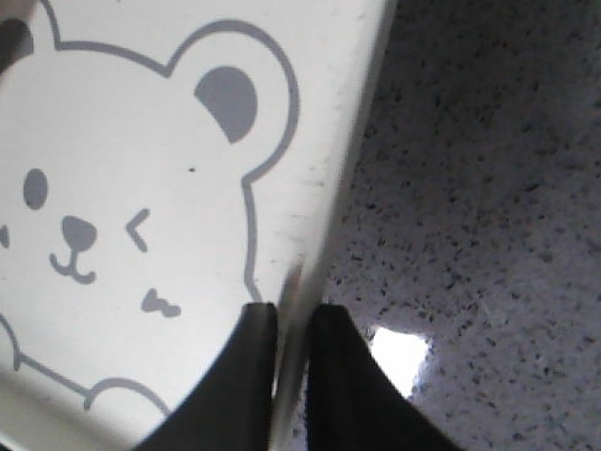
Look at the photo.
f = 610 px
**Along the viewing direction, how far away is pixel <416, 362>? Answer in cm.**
19.7 cm

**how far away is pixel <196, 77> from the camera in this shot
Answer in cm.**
13.6 cm

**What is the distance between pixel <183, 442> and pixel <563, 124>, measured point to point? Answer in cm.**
14.6 cm

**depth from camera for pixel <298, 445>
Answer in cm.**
22.2 cm

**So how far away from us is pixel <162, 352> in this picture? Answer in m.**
0.147 m

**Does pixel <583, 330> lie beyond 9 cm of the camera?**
yes

